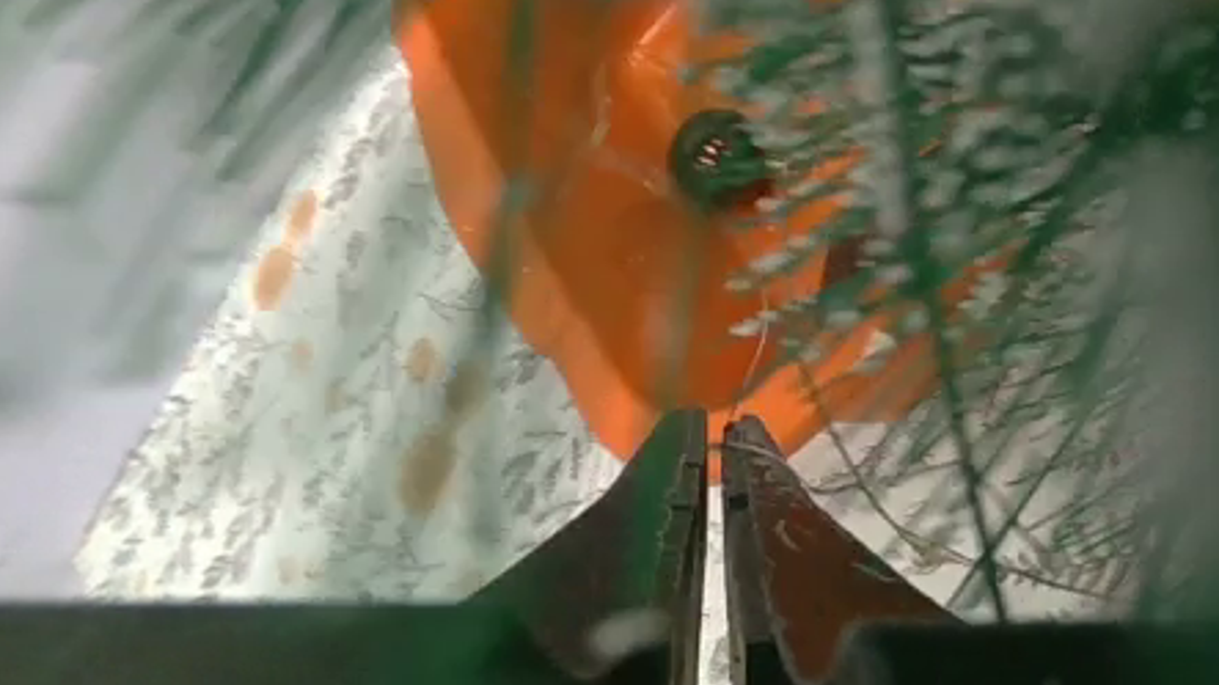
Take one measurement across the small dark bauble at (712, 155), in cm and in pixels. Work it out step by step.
Physical size ≈ 3.8 cm
Endpoints: (690, 116), (742, 207)
Size in pixels = √((742 − 690)² + (207 − 116)²) = 105 px
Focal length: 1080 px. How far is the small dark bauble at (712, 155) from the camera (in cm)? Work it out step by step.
Depth = focal length × physical size / size in pixels = 1080 × 3.8 / 105 = 39.1 cm
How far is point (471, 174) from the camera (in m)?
0.341
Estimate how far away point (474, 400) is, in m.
0.479
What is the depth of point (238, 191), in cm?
62.3
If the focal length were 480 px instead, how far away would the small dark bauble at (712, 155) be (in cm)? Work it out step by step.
Depth = focal length × physical size / size in pixels = 480 × 3.8 / 105 = 17.4 cm
